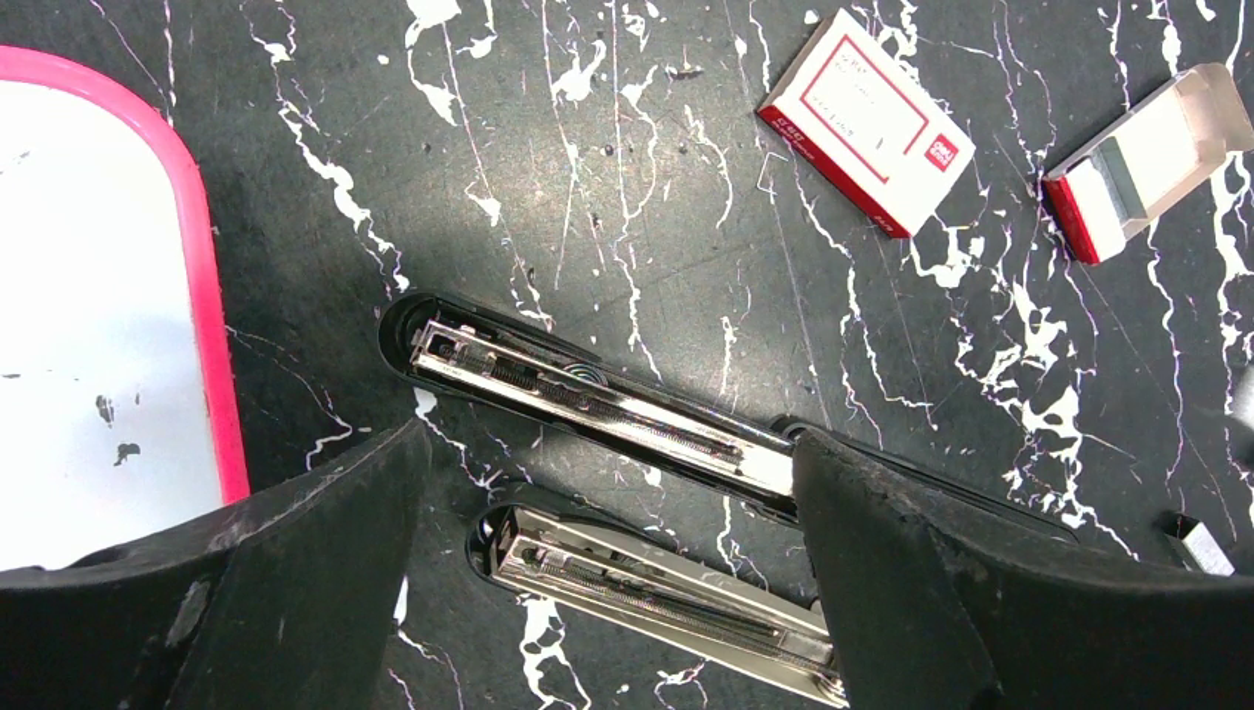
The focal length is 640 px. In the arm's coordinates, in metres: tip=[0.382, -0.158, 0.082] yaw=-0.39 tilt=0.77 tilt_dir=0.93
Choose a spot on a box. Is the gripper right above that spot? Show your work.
Box: pixel (846, 107)
Where the gripper would land: (572, 400)
Gap right in the picture: about 0.092 m
Gap up in the picture: about 0.092 m
Picture right, in the arm's axes = (cos(yaw), sin(yaw)) = (cos(-0.39), sin(-0.39)) = (0.925, -0.380)
Picture up, in the arm's axes = (-sin(yaw), cos(yaw)) = (0.380, 0.925)
Move = gap right * picture right + gap up * picture up = 0.092 * (0.925, -0.380) + 0.092 * (0.380, 0.925) = (0.120, 0.050) m
Goal = tip + move = (0.382, -0.158) + (0.120, 0.050) = (0.502, -0.108) m
Distance to move = sqrt(0.120^2 + 0.050^2) = 0.130 m
Lined up (within 0.02 m)? 0.130 >= 0.02, so no
